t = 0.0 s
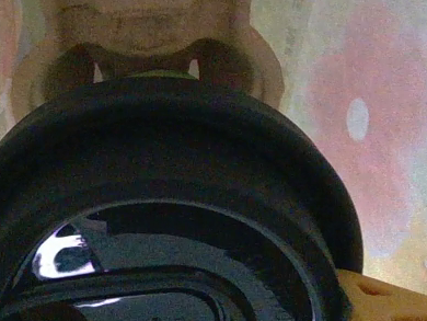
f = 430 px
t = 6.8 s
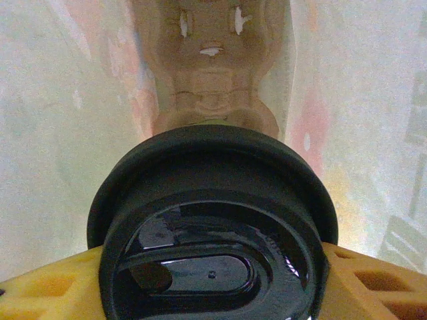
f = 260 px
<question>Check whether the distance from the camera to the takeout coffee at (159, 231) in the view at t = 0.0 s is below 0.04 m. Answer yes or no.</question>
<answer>no</answer>
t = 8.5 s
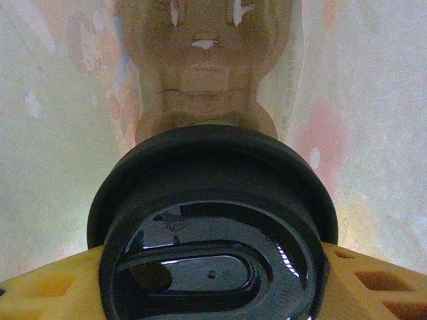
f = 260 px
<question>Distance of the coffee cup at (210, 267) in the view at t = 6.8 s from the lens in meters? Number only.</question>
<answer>0.079</answer>
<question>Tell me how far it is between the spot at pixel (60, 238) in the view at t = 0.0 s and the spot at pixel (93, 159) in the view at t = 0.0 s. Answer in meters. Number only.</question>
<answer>0.014</answer>
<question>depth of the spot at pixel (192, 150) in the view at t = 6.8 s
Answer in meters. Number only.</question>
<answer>0.076</answer>
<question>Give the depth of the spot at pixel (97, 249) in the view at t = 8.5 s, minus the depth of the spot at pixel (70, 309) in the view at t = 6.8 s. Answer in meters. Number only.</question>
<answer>0.024</answer>
